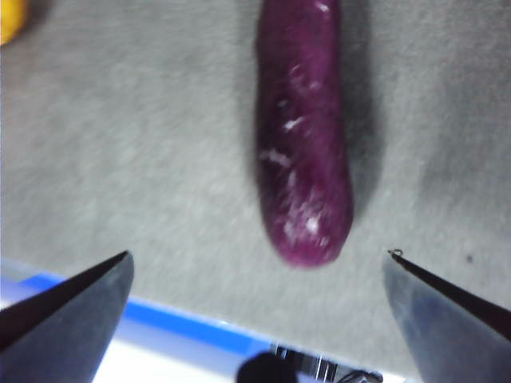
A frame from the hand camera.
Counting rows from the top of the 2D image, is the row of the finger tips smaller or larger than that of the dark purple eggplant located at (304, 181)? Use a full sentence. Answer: The row number is larger for the finger tips.
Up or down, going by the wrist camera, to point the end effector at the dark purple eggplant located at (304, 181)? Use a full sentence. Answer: In image space, the end effector points at the dark purple eggplant after moving up.
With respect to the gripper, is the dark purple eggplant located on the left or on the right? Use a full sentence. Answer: From the hand's current position, the dark purple eggplant is to the right.
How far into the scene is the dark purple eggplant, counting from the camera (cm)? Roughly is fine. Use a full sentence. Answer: The depth of the dark purple eggplant is 14 cm.
